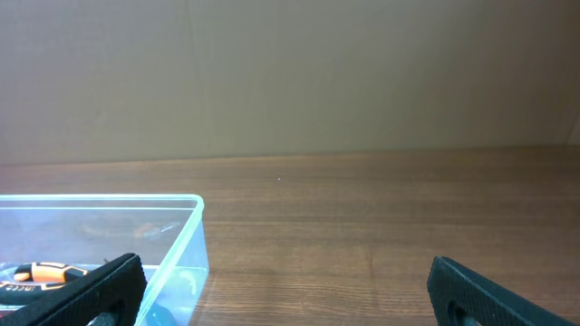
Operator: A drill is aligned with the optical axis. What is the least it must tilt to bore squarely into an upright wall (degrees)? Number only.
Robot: 26
